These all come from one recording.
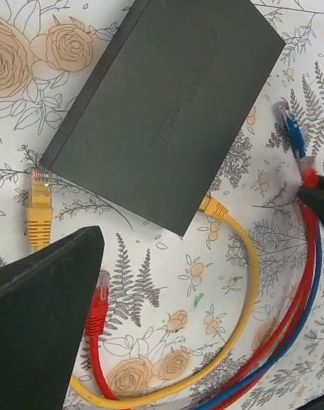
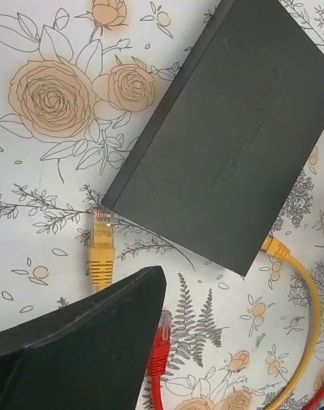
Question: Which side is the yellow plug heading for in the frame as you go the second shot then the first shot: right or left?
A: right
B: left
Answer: B

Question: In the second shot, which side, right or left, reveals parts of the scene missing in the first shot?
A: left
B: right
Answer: A

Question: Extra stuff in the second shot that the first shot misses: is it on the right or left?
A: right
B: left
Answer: B

